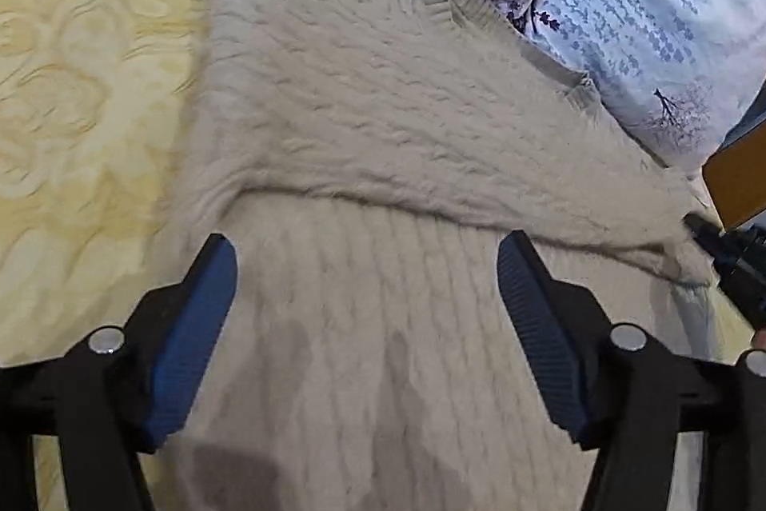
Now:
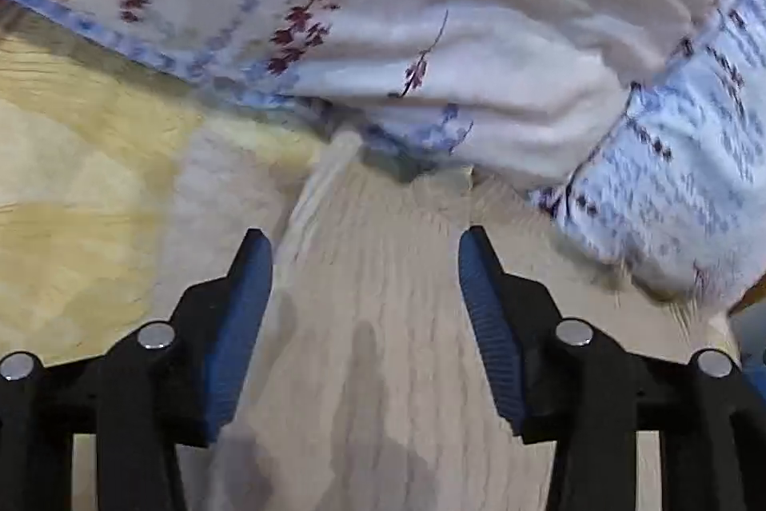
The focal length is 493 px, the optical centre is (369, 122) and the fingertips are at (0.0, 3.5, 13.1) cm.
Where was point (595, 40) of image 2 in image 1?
out of view
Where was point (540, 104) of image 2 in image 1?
out of view
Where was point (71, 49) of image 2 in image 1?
out of view
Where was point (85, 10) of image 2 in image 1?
out of view
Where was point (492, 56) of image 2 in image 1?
out of view
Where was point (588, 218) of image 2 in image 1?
[551, 31]
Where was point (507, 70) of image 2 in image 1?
out of view
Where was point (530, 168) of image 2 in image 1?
out of view
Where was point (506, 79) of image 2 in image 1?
out of view
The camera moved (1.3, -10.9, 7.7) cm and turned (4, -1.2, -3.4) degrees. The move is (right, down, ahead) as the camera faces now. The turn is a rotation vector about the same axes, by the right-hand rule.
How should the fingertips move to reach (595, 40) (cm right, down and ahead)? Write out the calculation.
Same point in image 1: out of view, so can't triangulate
Depth ≈ 25.1 cm
Right of the camera ≈ 12.6 cm
Down from the camera ≈ -4.5 cm
From the fingertips = (right, down, depth) − fingertips = (12.6, -4.5, 25.1) − (0.0, 3.5, 13.1) = (12.6, -8.0, 12.0) cm
Between the fingers? no
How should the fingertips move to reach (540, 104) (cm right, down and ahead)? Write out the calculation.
Same point in image 1: out of view, so can't triangulate
Depth ≈ 24.5 cm
Right of the camera ≈ 8.9 cm
Down from the camera ≈ -0.9 cm
From the fingertips = (right, down, depth) − fingertips = (8.9, -0.9, 24.5) − (0.0, 3.5, 13.1) = (8.9, -4.4, 11.4) cm
Between the fingers? no
